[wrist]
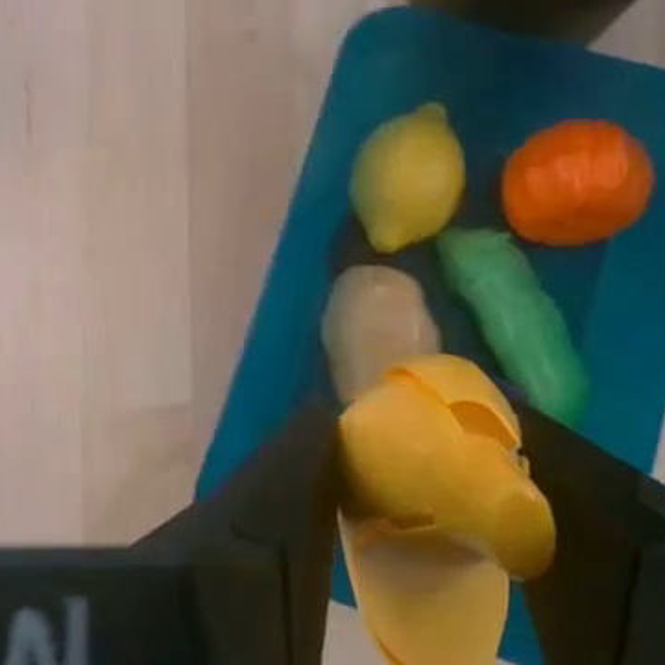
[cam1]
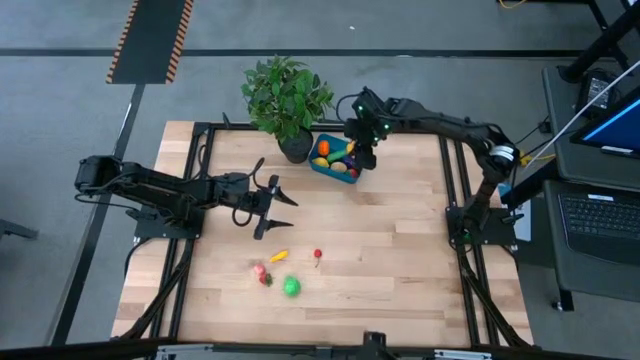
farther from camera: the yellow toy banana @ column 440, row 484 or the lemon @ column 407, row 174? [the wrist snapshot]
the lemon

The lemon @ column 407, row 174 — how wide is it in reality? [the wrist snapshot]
4.4 cm

